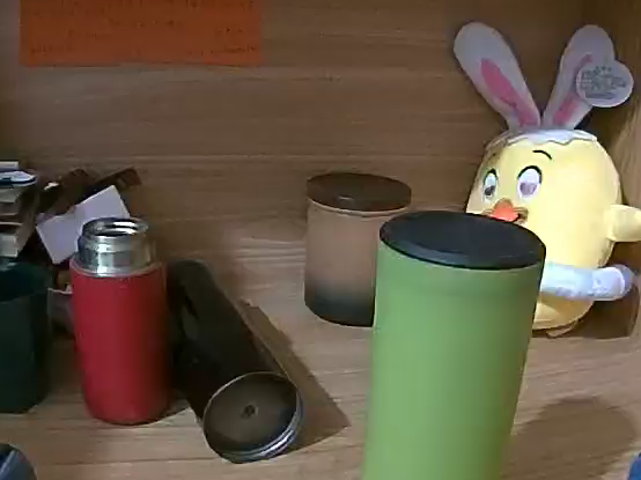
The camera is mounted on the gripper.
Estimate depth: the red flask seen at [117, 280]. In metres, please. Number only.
0.406
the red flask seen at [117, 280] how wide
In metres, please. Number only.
0.059
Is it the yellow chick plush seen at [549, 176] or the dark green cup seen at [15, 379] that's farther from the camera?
yellow chick plush
